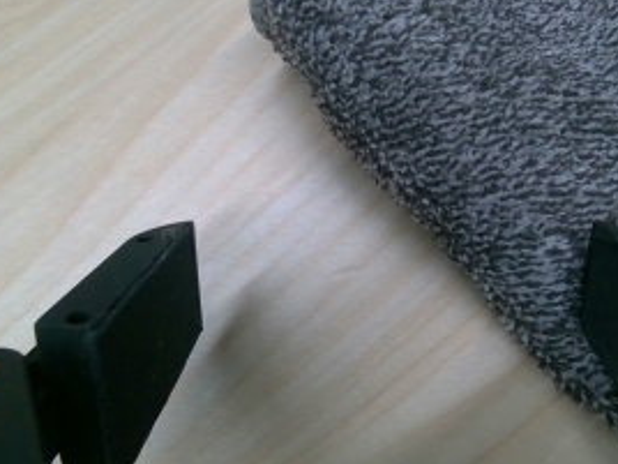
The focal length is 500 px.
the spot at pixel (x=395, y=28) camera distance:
9.5 cm
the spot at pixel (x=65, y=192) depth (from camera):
13.0 cm
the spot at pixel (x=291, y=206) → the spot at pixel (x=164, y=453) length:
5.9 cm
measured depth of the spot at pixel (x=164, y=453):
10.6 cm
